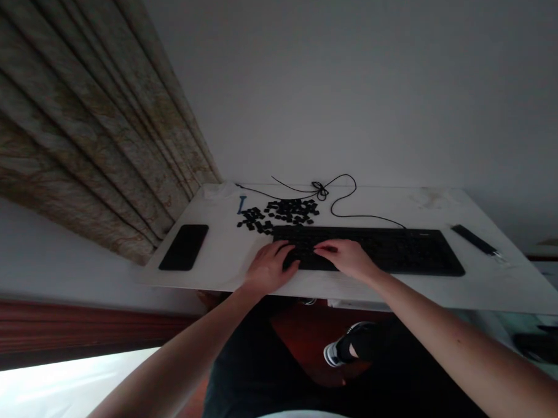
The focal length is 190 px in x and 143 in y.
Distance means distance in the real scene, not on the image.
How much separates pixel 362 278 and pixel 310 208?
0.299 m

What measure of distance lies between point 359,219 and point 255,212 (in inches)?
11.72

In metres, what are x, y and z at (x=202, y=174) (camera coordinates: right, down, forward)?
(-0.256, -0.153, 0.647)

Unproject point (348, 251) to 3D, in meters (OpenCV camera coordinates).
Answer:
(0.133, 0.106, 0.364)

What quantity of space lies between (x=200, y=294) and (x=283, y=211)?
625 millimetres

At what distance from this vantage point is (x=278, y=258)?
16.09 inches

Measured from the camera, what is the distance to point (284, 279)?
1.304ft

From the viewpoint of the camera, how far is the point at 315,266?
0.429 meters

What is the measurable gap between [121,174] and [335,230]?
479 mm

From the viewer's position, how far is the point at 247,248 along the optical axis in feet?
1.591

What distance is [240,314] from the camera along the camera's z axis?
335 millimetres

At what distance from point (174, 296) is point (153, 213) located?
0.407 metres

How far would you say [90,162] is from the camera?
0.288m

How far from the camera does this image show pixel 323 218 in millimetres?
539

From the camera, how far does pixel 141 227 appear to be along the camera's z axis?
1.422 feet

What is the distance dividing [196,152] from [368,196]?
0.540 metres

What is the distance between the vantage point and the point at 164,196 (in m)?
0.485

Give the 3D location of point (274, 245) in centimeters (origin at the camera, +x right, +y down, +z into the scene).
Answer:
(-1.0, 11.1, 43.8)
